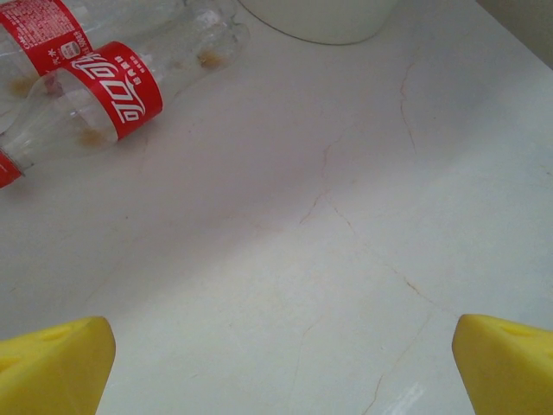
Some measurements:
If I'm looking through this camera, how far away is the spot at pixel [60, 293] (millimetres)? 224 mm.
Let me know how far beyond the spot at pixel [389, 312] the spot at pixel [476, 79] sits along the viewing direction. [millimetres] 163 mm.
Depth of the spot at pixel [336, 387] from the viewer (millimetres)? 239 mm.
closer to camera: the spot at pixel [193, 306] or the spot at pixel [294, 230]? The spot at pixel [193, 306].
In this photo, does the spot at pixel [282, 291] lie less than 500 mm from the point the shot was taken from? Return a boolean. True
